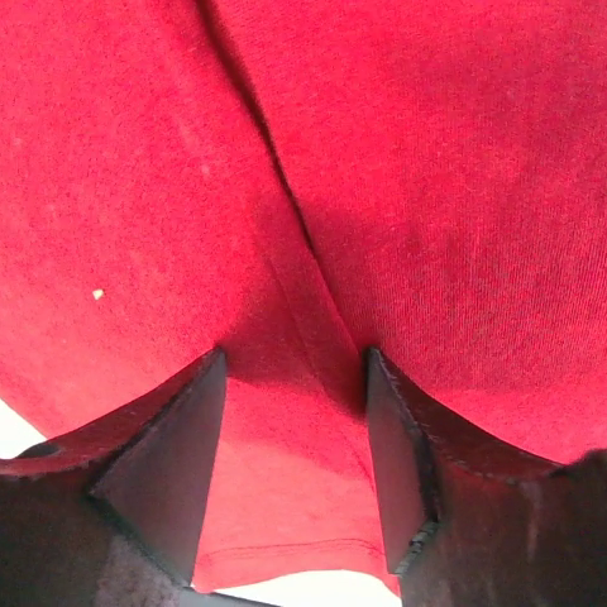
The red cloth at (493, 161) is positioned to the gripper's right.
